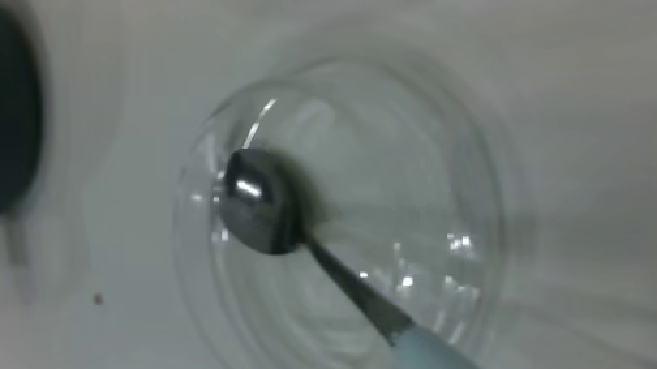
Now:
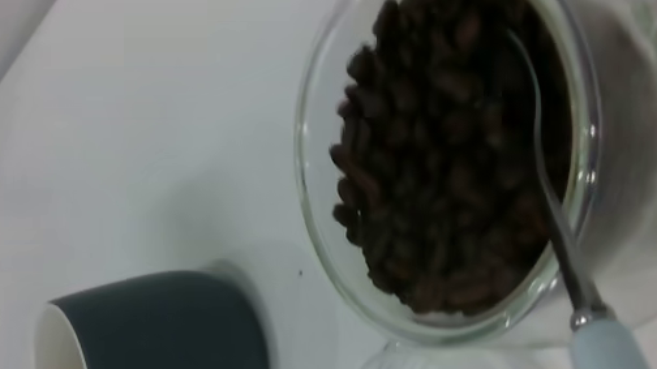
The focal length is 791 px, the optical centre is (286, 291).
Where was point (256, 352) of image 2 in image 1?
[25, 99]
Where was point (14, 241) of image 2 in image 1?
out of view
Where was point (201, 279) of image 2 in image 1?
out of view
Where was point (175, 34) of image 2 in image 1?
out of view
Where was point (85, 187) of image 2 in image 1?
out of view
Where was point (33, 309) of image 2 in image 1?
out of view
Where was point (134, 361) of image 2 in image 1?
out of view
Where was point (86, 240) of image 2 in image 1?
out of view
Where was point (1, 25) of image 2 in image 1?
out of view
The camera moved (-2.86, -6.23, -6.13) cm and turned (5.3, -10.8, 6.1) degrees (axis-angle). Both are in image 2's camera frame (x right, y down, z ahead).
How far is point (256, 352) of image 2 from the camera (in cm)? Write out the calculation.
Match in image 1: (25, 99)
Lens distortion: small
With the camera's turn undone = (25, 99) rotated by (-5.3, 10.8, -6.1) degrees = (171, 201)
Disparity in y = 201 - 352 = -151 px
Pixels from centre = 201 - 291 = -90 px
Depth = (focal length × move down - pixels from centre × move ahead) / disparity = (791 × (-6.23) - (-90) × (-6.13)) / (-151) = (-4927.93 - 551.7) / (-151) = -5479.63 / (-151) = 36.3 cm
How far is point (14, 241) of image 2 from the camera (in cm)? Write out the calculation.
Match in image 1: out of view, so can't triangulate
Estimated depth ≈ 65.5 cm
